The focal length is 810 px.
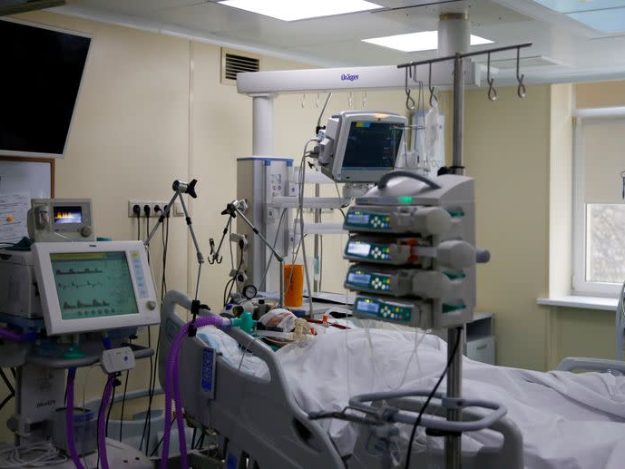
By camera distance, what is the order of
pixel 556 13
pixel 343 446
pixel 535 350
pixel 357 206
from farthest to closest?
pixel 535 350 → pixel 556 13 → pixel 343 446 → pixel 357 206

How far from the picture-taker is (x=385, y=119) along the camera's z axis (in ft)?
12.1

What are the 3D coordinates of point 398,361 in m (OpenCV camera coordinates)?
(0.31, 0.46, 2.94)

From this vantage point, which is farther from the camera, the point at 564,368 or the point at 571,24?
the point at 571,24

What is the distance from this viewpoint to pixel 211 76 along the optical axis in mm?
4967

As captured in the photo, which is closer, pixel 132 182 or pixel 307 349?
pixel 307 349

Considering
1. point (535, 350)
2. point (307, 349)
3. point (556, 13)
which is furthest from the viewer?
point (535, 350)

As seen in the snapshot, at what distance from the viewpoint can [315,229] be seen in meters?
4.19

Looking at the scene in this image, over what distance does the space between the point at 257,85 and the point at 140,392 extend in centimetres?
186

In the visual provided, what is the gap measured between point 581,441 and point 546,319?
403cm

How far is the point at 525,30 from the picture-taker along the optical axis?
15.1 ft

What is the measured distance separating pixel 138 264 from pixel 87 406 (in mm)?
1377

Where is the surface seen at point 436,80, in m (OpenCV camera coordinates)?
(0.61, -0.75, 3.93)

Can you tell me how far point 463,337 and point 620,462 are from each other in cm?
60

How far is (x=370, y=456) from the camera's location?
7.84 ft

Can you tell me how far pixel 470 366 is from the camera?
9.64ft

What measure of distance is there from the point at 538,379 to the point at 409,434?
2.24 ft

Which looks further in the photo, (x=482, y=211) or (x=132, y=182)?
(x=482, y=211)

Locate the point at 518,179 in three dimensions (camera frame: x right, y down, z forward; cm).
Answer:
(162, -44, 633)

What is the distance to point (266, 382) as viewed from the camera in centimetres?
278

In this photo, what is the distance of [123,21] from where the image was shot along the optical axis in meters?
4.44

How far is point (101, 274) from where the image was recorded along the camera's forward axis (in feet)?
10.4

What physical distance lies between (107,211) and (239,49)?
1426 mm
